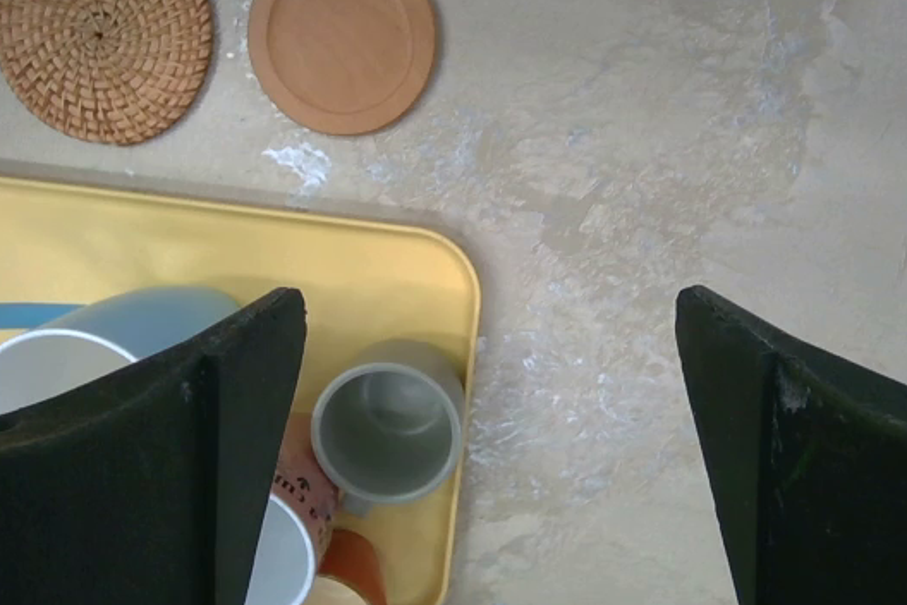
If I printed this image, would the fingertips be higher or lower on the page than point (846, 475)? higher
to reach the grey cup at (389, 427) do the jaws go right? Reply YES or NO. NO
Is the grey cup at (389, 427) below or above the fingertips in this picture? below
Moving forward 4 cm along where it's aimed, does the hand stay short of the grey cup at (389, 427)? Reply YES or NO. YES
